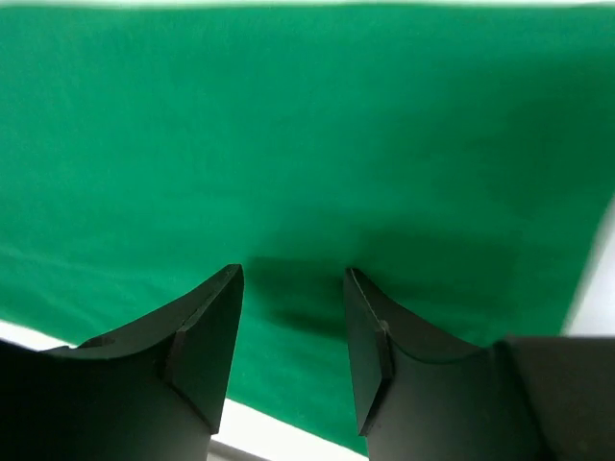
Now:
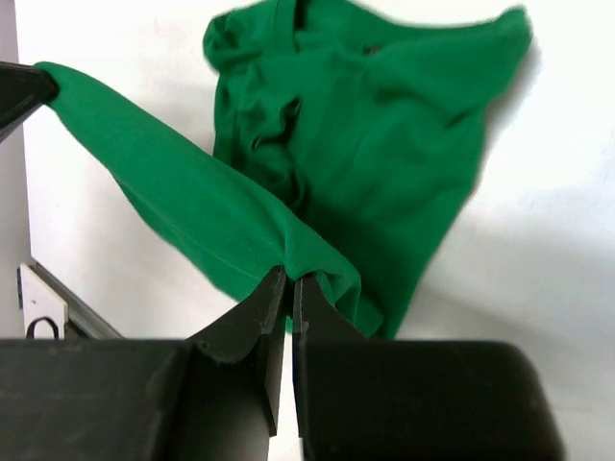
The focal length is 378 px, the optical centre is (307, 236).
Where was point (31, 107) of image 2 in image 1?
moved
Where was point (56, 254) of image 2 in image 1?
out of view
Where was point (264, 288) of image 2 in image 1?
on the gripper
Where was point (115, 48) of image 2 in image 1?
out of view
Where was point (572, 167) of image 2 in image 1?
out of view
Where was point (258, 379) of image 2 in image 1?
on the gripper
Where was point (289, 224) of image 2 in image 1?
moved
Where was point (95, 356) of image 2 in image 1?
on the gripper
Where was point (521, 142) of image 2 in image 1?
out of view
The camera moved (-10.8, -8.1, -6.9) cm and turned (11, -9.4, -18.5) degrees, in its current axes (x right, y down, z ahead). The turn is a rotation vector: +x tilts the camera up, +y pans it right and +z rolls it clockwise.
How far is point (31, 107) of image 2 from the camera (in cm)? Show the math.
Same point in image 1: it moved, so can't triangulate
Estimated depth ~ 22.9 cm
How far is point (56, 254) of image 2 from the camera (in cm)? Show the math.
Same point in image 1: out of view, so can't triangulate
Estimated depth ~ 60.8 cm
